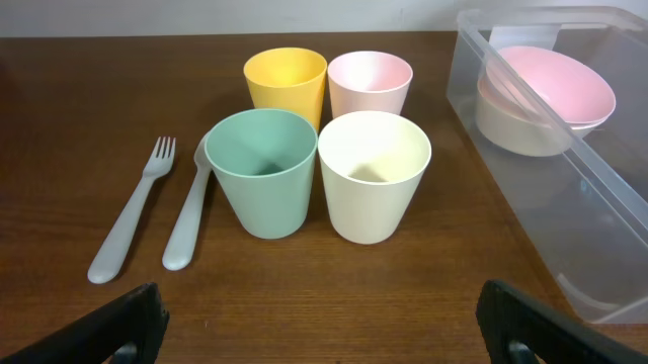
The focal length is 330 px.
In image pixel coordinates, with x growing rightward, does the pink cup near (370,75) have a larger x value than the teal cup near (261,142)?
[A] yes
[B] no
[A]
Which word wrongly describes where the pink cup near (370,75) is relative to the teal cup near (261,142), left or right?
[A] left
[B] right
[A]
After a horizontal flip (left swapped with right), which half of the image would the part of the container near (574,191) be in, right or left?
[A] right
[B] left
[B]
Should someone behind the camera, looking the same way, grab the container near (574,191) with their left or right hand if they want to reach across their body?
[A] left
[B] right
[A]
